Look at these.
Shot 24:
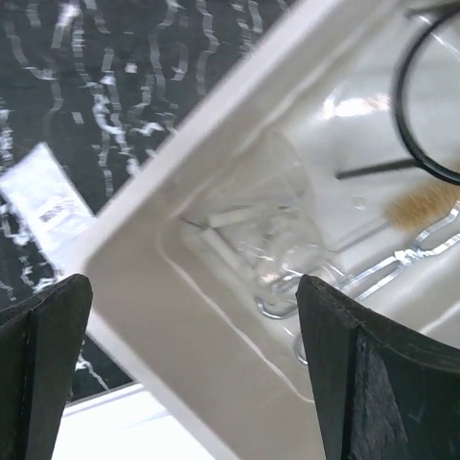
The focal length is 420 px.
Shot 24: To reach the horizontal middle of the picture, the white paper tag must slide right.
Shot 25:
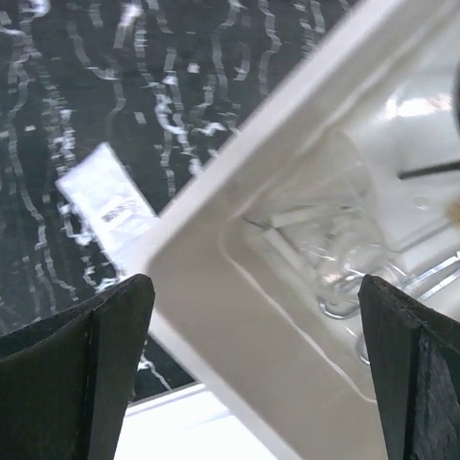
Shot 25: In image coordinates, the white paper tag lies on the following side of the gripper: left.
